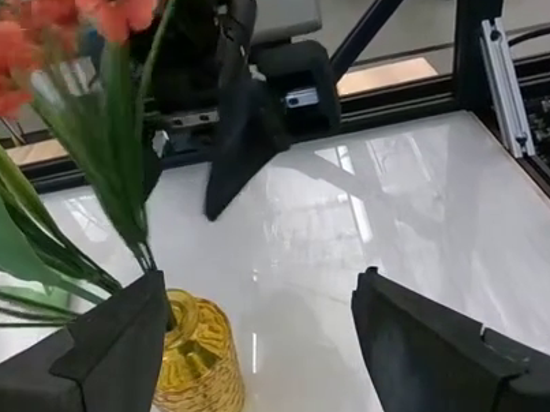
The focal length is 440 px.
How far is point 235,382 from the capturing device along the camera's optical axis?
0.968 feet

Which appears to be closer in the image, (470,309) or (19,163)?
(470,309)

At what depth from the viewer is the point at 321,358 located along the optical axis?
13.44 inches

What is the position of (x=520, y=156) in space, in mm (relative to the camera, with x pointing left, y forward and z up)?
(-252, 490, 51)

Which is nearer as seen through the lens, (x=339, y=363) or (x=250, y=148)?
(x=250, y=148)

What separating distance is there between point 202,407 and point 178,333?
54mm

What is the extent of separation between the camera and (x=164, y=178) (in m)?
0.574

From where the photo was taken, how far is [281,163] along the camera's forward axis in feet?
1.824

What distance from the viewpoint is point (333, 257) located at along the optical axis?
1.380ft

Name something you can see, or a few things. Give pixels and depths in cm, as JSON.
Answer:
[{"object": "yellow vase", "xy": [194, 364], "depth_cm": 25.7}]

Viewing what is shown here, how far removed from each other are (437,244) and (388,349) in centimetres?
34.4

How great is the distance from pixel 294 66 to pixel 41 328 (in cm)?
33.8

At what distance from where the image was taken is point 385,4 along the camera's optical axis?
1.616 ft

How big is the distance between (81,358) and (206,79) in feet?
0.764

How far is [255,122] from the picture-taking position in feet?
0.841

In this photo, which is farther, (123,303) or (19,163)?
(19,163)

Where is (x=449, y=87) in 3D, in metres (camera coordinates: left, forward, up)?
(-0.220, 0.594, 0.150)

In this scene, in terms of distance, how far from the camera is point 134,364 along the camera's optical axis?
0.077 metres
